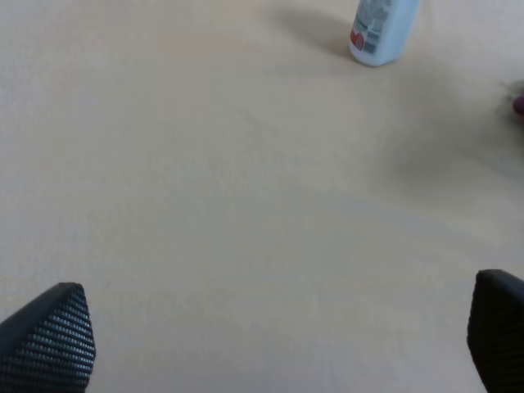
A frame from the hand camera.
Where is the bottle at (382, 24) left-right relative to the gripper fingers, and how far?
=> 117 mm right
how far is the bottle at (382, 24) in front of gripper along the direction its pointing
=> about 416 mm
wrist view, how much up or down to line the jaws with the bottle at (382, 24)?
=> 32 mm up
